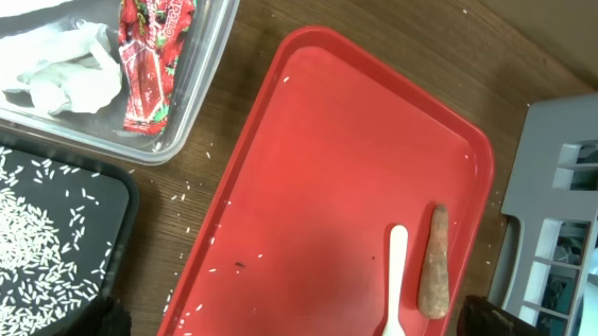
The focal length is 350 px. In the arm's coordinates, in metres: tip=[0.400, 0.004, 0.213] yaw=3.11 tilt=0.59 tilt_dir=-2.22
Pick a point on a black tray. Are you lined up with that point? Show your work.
Black tray: at (115, 192)
Going straight down, the gripper lands at: (201, 233)
Offset right in the image ≈ -0.068 m
Offset up in the image ≈ 0.035 m
Image right, in the arm's axes = (cos(yaw), sin(yaw)) = (cos(3.11), sin(3.11)) = (-1.000, 0.032)
Image up, in the arm's axes = (-sin(yaw), cos(yaw)) = (-0.032, -1.000)
Move = offset right × image right + offset up × image up = -0.068 × (-1.000, 0.032) + 0.035 × (-0.032, -1.000) = (0.067, -0.037) m
Goal = tip + move = (0.400, 0.004) + (0.067, -0.037) = (0.467, -0.033) m
Length of the move = √(0.067² + (-0.037)²) = 0.077 m
Lined up (within 0.02 m)? 0.077 ≥ 0.02, so no
